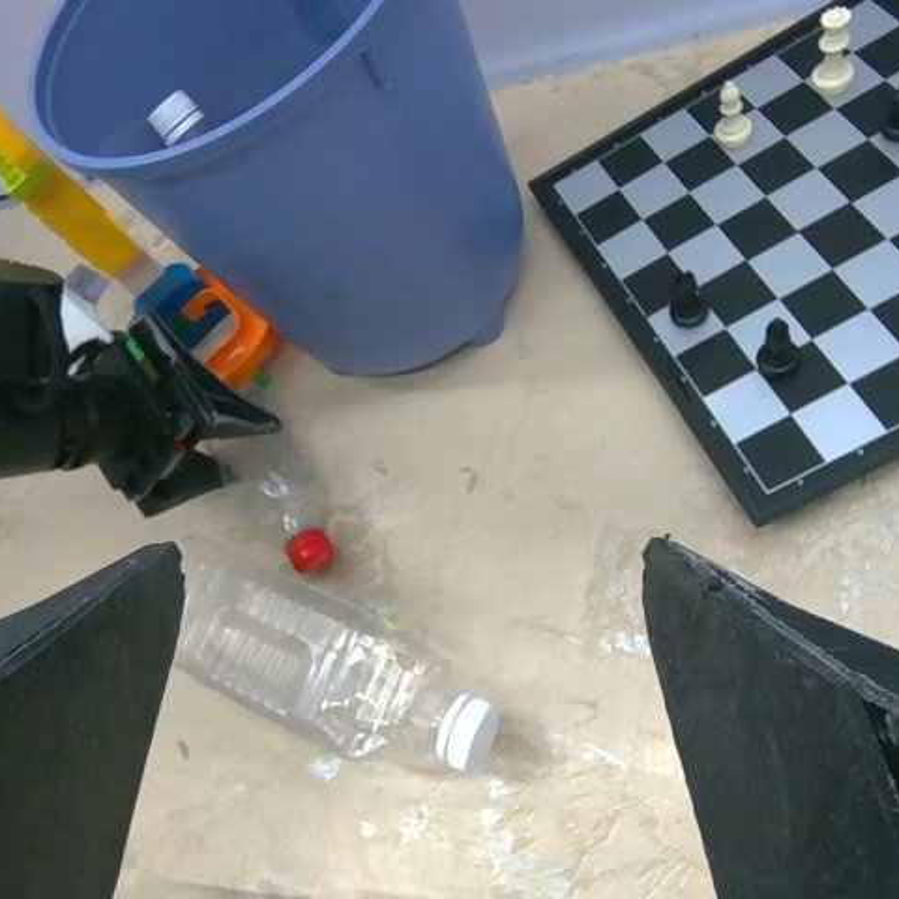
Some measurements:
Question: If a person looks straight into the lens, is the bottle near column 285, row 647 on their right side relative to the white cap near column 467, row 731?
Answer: yes

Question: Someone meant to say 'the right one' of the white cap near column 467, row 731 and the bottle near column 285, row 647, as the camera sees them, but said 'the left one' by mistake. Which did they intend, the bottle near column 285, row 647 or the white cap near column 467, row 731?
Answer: the white cap

